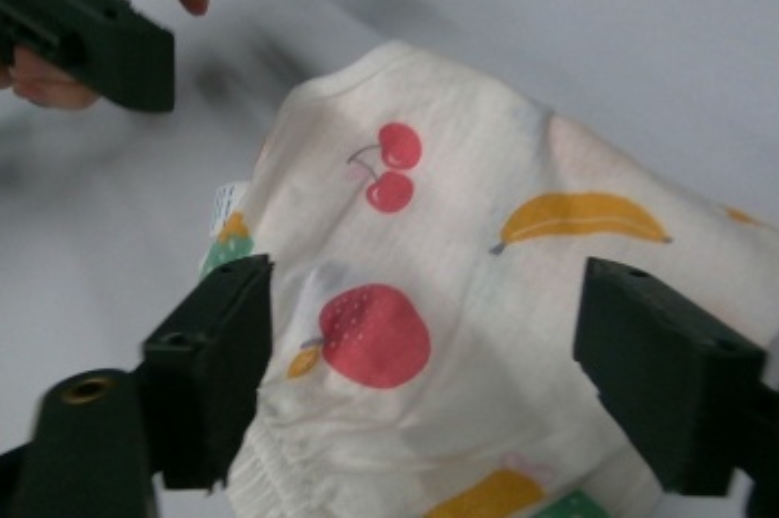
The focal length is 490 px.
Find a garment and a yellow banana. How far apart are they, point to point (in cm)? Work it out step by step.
Garment: at (434, 202), depth ≈ 15.6 cm
Yellow banana: at (585, 213), depth ≈ 13.9 cm
Offset in the image plane ≈ 4.2 cm
Depth offset = 15.6 - 13.9 = 1.7 cm
Straight-line distance = √(offset in the image plane² + depth offset²) = √(4.2² + 1.7²) = 4.5 cm
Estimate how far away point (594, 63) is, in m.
0.174
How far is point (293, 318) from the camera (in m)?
0.144
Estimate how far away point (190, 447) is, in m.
0.067
